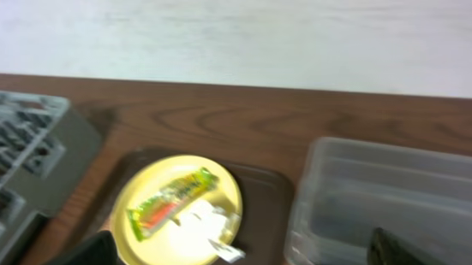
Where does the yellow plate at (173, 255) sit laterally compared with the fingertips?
It's 9 cm to the left.

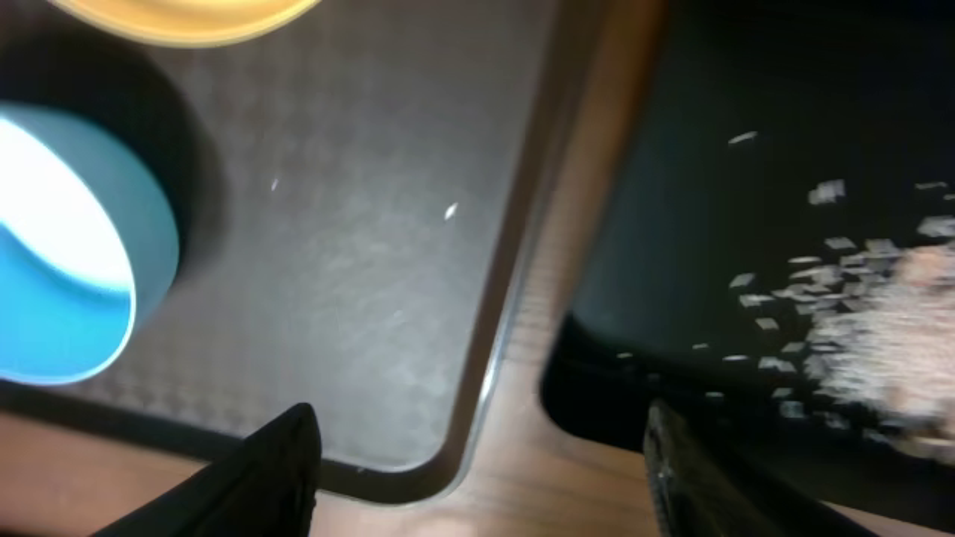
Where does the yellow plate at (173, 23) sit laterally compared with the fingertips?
It's 12 cm to the left.

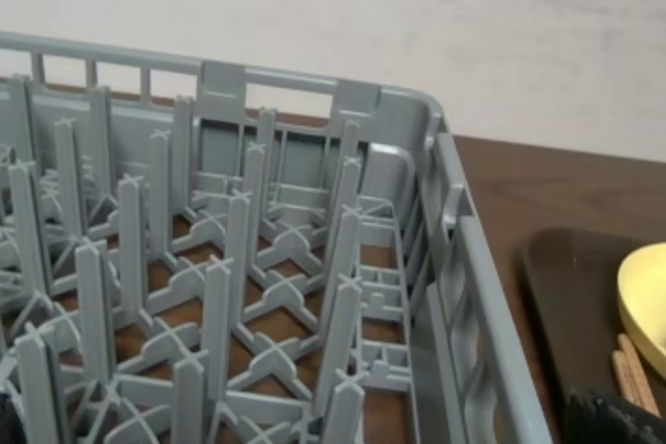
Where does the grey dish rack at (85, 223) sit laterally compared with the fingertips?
It's 13 cm to the left.

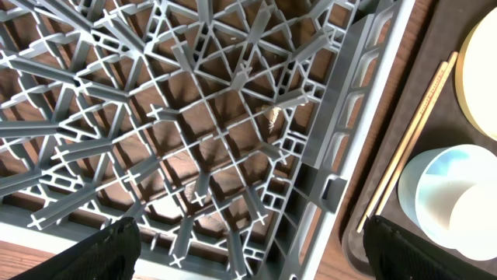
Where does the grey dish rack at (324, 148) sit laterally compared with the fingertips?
It's 8 cm to the right.

